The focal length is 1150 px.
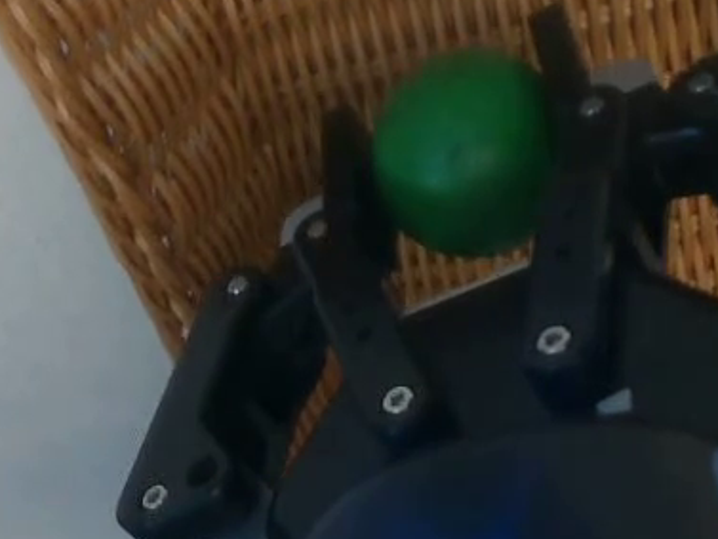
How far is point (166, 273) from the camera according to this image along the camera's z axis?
0.300 metres

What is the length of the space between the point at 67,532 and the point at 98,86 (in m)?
0.249

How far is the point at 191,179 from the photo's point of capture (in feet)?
0.997

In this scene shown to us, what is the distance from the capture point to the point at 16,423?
42.8 centimetres

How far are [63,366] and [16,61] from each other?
16.5cm

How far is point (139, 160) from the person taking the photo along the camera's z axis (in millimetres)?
288

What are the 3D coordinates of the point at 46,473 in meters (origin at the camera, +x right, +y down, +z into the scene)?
(-0.121, 0.079, 0.445)

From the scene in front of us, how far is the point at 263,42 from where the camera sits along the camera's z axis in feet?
1.013

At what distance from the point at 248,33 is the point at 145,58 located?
0.032 metres

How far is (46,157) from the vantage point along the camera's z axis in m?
0.351

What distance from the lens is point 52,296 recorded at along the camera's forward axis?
38.7 centimetres

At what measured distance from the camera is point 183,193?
0.302m

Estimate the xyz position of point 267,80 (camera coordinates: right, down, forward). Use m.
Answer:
(-0.025, -0.052, 0.315)

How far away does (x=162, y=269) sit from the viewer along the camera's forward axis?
29.8 centimetres

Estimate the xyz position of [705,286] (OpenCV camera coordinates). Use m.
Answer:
(0.106, 0.005, 0.360)

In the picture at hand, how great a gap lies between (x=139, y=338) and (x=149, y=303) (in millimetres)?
95
